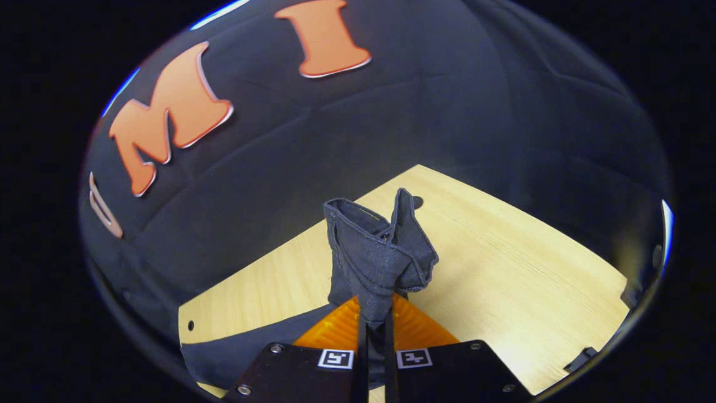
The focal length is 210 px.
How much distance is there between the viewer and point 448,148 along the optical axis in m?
0.488

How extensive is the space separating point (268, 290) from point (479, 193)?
48.9cm

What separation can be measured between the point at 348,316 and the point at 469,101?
1.860 ft

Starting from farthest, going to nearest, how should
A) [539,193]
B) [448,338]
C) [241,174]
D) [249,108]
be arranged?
[539,193]
[241,174]
[249,108]
[448,338]

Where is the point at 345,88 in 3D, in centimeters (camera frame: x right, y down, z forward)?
(-2.8, -24.3, 32.2)

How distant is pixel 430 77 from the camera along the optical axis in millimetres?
358

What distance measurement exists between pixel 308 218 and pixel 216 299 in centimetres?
36.2

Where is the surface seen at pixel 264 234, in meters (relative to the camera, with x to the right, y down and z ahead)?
(-0.218, 0.082, 0.421)

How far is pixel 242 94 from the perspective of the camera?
24.6cm

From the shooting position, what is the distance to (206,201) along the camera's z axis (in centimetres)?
32.1

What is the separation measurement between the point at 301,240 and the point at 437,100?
49.4 centimetres

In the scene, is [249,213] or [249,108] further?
[249,213]

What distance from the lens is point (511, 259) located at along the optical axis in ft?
0.693

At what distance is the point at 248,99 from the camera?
25.7 cm

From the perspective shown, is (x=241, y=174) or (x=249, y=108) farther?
(x=241, y=174)

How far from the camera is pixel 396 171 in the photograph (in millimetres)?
478

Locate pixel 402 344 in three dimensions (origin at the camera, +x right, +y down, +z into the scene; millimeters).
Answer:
(20, 76, 70)

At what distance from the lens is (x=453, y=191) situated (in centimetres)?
39.5

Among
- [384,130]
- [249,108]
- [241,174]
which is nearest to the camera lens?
[249,108]

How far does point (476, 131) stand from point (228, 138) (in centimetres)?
59.6

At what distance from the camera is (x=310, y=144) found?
1.188ft

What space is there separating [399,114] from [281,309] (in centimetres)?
49.8

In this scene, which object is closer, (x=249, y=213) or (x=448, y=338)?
(x=448, y=338)
